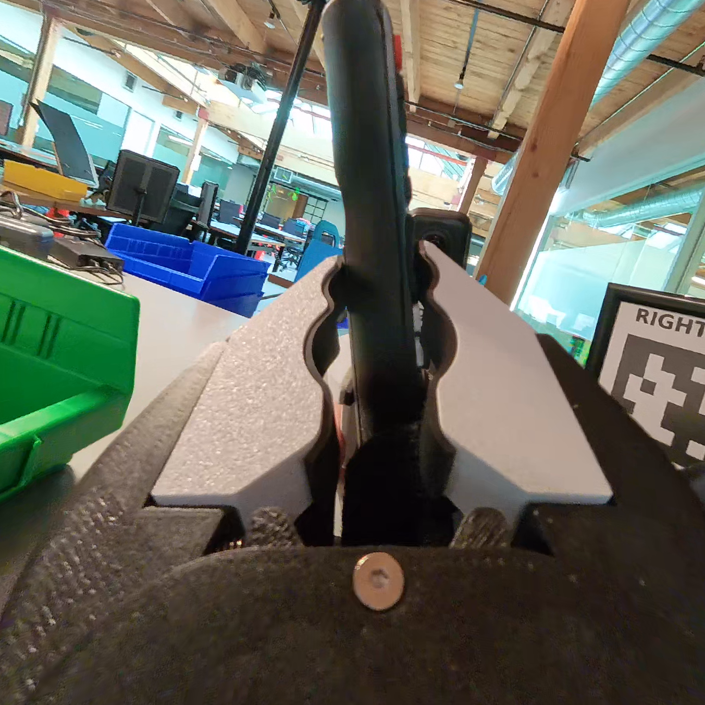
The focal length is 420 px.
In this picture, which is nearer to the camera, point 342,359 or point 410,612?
point 410,612

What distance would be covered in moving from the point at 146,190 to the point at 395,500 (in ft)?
7.461

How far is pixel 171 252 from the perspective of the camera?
0.963 meters

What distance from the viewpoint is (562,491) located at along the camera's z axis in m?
0.065

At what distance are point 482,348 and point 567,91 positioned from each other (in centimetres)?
191.7

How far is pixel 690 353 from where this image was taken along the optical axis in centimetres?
54.0

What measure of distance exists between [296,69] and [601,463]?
1.753 meters

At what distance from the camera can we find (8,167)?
2.032m

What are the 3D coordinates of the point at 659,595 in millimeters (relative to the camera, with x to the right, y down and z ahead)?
(38, 29, 54)

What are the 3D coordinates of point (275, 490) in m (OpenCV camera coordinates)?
(-0.012, 0.021, 0.071)

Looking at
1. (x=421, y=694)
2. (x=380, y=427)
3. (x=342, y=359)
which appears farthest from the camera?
(x=342, y=359)

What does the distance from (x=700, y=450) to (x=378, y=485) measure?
61.1cm

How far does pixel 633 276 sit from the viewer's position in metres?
3.483

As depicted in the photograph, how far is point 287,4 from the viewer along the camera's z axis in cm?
413.7

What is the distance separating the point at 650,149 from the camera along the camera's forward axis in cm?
326.9

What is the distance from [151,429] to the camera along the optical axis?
0.079 meters

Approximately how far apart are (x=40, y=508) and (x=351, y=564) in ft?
0.776

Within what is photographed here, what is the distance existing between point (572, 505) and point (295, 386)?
0.167 feet

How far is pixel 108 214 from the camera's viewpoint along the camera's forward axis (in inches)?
90.97

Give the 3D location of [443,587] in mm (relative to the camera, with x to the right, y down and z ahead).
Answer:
(11, 27, 53)

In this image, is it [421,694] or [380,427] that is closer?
[421,694]

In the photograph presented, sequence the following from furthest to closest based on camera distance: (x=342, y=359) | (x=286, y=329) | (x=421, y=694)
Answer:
(x=342, y=359) → (x=286, y=329) → (x=421, y=694)
